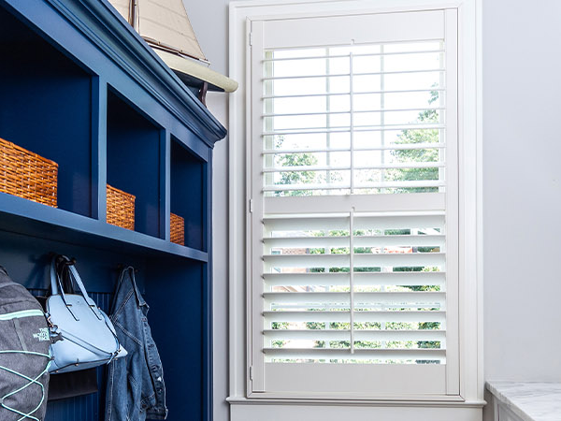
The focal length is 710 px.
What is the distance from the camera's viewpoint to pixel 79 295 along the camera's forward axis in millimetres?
1812

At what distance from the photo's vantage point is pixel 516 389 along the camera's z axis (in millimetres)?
2158

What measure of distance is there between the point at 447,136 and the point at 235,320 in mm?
994

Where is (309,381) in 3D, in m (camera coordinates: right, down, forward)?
(0.11, 0.59, 2.46)

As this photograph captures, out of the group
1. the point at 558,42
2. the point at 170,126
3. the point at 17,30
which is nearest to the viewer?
the point at 17,30

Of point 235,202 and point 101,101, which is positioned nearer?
point 101,101

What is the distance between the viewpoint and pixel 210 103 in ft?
8.74

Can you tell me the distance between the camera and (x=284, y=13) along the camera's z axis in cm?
260

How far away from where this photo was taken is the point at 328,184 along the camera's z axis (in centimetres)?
249

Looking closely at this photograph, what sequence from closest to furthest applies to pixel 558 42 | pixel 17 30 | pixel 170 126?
pixel 17 30
pixel 170 126
pixel 558 42

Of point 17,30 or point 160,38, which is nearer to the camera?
point 17,30

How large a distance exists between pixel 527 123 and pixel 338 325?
0.97 m

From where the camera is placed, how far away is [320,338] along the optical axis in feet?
8.00

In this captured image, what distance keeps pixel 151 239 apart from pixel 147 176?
0.73 feet

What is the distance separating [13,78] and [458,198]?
1.45 meters

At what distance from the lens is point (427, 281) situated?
93.8 inches

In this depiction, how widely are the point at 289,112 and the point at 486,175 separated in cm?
74

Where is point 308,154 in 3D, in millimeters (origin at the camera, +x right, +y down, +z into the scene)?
(102, -199, 2538)

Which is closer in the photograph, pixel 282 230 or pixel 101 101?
pixel 101 101

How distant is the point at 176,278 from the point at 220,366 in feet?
1.34

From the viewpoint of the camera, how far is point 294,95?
2.55m

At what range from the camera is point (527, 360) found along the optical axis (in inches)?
92.0

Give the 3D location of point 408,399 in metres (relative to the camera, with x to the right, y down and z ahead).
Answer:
(0.43, 0.64, 2.37)
